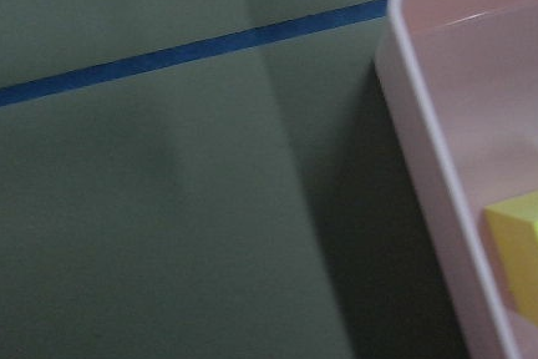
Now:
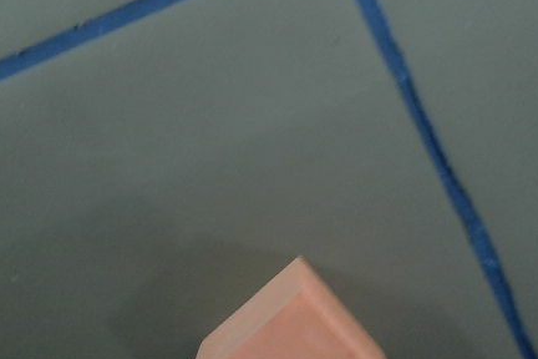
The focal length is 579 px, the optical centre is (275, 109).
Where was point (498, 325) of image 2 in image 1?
out of view
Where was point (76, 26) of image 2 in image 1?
out of view
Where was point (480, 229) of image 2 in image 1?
out of view
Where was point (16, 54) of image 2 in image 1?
out of view
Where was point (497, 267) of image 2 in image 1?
out of view
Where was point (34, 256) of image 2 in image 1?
out of view
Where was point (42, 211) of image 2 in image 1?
out of view
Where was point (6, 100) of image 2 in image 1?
out of view
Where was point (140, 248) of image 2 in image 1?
out of view
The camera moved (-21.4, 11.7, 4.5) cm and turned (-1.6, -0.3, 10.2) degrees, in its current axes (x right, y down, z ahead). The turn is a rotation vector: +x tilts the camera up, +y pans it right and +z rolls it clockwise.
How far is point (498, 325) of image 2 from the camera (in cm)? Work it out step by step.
Same point in image 1: out of view, so can't triangulate
Depth by eye ≈ 27.1 cm
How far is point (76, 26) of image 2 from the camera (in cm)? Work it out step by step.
Same point in image 1: out of view, so can't triangulate
Depth by eye ≈ 28.1 cm
